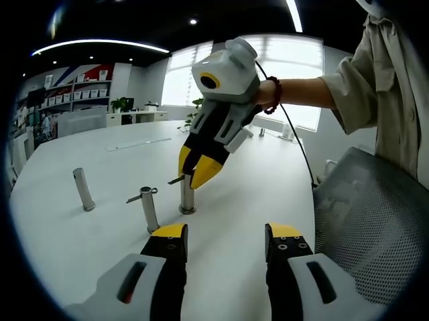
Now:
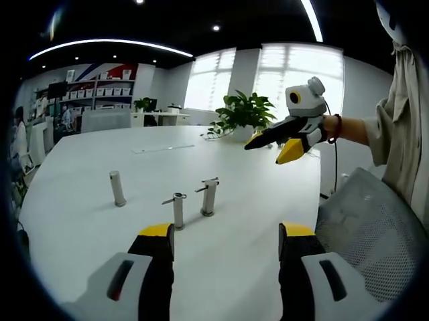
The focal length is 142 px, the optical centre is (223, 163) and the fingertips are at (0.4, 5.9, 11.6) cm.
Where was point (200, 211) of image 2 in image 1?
[179, 208]
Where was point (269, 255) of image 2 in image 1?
[257, 253]
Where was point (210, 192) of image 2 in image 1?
[188, 184]
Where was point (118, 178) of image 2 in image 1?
[83, 177]
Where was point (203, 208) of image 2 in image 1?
[182, 205]
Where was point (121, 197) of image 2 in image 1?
[89, 199]
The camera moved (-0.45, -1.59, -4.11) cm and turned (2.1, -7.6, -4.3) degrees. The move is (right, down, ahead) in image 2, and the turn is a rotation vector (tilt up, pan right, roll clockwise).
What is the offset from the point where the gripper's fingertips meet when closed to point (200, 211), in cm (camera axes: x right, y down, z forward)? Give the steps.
Same point in image 1: (179, 208)
Lens distortion: small
Corrected for the turn = (179, 208) rotated by (-2.1, 7.6, 4.3) degrees = (195, 210)
Shift in x = 195 - 200 = -5 px, too small to triangulate
Depth by eye ≈ 25.0 cm
Right of the camera ≈ -4.3 cm
Down from the camera ≈ 9.0 cm
From the fingertips = (right, down, depth) - fingertips = (-4.3, 9.0, 25.0) - (0.4, 5.9, 11.6) = (-4.7, 3.1, 13.4) cm
If I closed now, would that point be between the fingertips? no
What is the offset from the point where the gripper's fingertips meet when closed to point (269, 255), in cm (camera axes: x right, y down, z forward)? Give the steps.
Same point in image 1: (257, 253)
Lens distortion: too large to triangulate
Depth by eye ≈ 17.3 cm
Right of the camera ≈ 6.9 cm
Down from the camera ≈ 14.0 cm
From the fingertips = (right, down, depth) - fingertips = (6.9, 14.0, 17.3) - (0.4, 5.9, 11.6) = (6.5, 8.1, 5.7) cm
If I closed now, would that point be between the fingertips? no
